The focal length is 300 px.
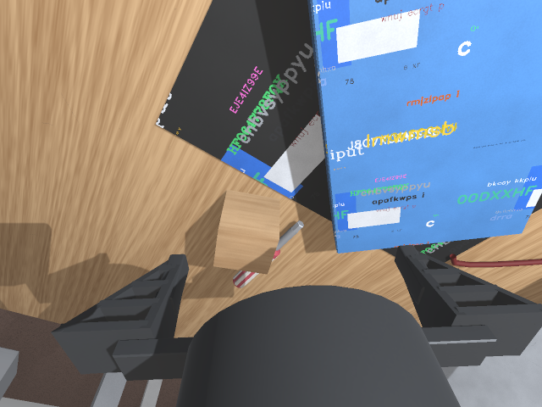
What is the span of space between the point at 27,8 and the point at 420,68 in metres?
0.233

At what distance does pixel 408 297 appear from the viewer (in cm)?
37.6

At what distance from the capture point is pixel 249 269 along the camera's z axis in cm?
26.6

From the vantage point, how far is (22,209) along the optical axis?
293mm

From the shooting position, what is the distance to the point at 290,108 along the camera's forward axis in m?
0.215

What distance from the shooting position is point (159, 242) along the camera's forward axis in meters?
0.321

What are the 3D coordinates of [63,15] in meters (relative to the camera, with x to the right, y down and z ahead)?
(-0.127, -0.114, 0.182)

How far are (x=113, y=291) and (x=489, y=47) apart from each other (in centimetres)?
43.8

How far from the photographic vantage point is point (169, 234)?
311 millimetres

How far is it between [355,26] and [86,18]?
16.0 centimetres

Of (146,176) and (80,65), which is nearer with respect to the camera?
(80,65)

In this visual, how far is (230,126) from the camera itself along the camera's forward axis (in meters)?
0.226

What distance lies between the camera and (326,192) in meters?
0.266

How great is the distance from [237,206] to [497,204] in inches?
8.00

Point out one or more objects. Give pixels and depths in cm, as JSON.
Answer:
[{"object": "block", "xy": [247, 232], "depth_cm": 23.6}, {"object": "screwdriver", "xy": [247, 276], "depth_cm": 32.9}, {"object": "book", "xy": [428, 118], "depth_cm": 18.4}]

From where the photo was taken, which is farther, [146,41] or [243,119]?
[243,119]

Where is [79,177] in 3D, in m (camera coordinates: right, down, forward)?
(-0.170, -0.023, 0.265)

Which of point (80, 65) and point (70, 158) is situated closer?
point (80, 65)
